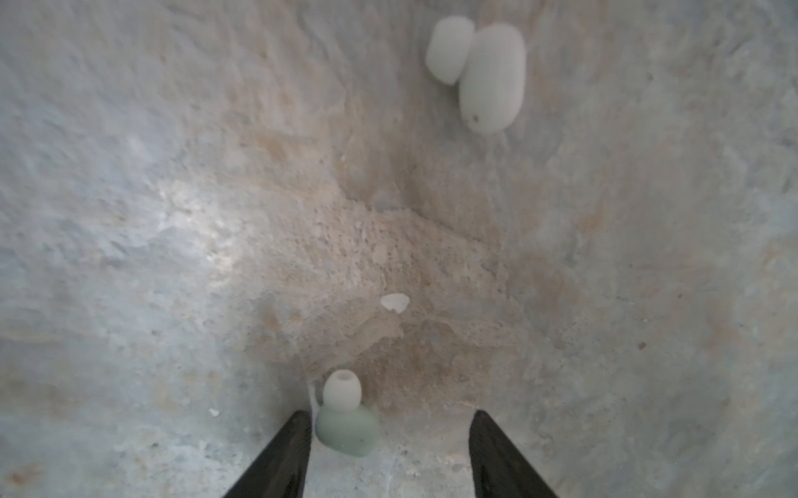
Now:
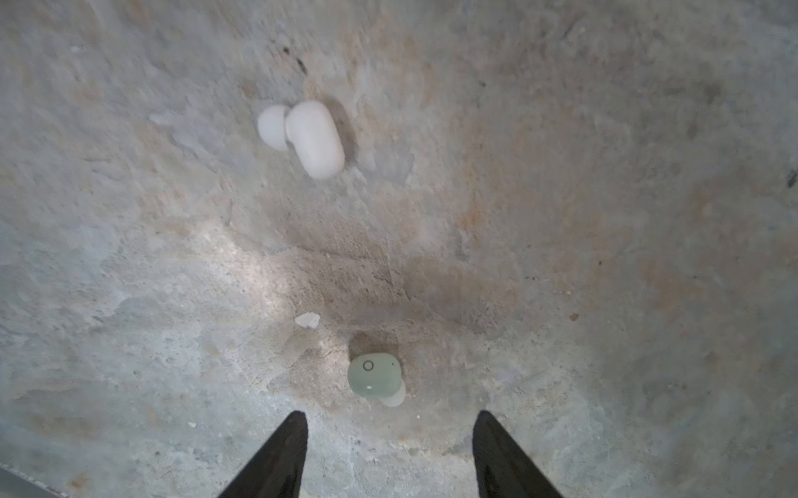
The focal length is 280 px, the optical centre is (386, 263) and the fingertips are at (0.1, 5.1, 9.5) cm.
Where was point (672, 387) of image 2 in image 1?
[690, 426]
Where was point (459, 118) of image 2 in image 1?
[617, 108]
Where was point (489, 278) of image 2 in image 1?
[586, 291]
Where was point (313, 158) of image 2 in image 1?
[498, 101]
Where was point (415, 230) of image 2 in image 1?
[537, 222]
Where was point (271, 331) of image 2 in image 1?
[348, 308]
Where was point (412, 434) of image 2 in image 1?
[462, 448]
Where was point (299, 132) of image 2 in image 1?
[491, 60]
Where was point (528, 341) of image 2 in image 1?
[596, 364]
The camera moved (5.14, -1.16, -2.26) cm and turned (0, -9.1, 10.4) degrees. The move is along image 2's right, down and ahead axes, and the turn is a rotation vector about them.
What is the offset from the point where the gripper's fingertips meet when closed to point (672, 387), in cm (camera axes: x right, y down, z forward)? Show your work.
Same point in image 1: (690, 426)
Lens distortion: small
With the camera's turn undone = (690, 426) rotated by (0, 9.1, -10.4) degrees = (842, 389)
Shift in x = 842 − 672 = 170 px
Pixels from centre = 842 − 386 = 456 px
Depth = (focal length × move right − pixels from centre × move ahead) ÷ shift = (280 × 5.14 − 456 × (-2.26)) ÷ 170 = (1439.2 − (-1030.56)) ÷ 170 = 2469.76 ÷ 170 = 14.5 cm
Right of the camera ≈ 14.9 cm
Down from the camera ≈ 6.0 cm
Offset = (right, down, depth) − fingertips = (14.9, 6.0, 14.5) − (0.1, 5.1, 9.5) = (14.8, 0.9, 5.0) cm
Between the fingers? no
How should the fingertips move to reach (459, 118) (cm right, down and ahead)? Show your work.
Same point in image 1: (617, 108)
Lens distortion: small
With the camera's turn undone = (617, 108) rotated by (0, 9.1, -10.4) degrees = (664, 34)
Shift in x = 664 − 459 = 205 px
Pixels from centre = 664 − 386 = 278 px
Depth = (focal length × move right − pixels from centre × move ahead) ÷ shift = (280 × 5.14 − 278 × (-2.26)) ÷ 205 = (1439.2 − (-628.28)) ÷ 205 = 2067.48 ÷ 205 = 10.1 cm
Right of the camera ≈ 2.6 cm
Down from the camera ≈ -4.9 cm
Offset = (right, down, depth) − fingertips = (2.6, -4.9, 10.1) − (0.1, 5.1, 9.5) = (2.5, -10.0, 0.6) cm
Between the fingers? no
